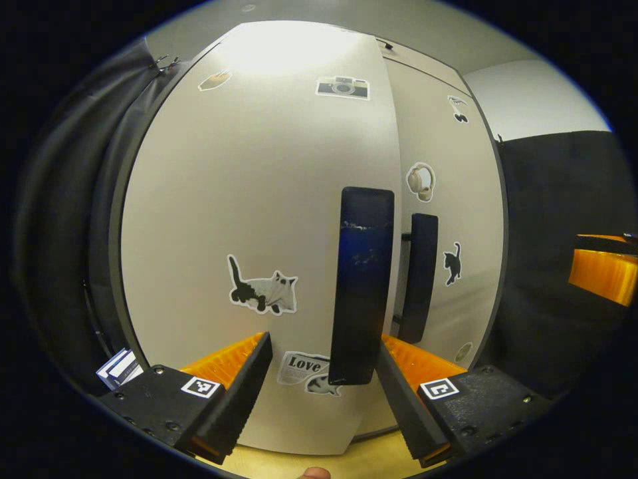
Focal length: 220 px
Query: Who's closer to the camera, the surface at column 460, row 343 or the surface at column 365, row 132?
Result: The surface at column 365, row 132.
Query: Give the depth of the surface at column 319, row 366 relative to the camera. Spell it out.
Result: Fourteen centimetres.
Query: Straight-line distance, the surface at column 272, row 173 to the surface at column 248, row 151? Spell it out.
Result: Three centimetres.
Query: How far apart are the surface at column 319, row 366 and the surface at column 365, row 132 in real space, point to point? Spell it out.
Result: Twenty-two centimetres.
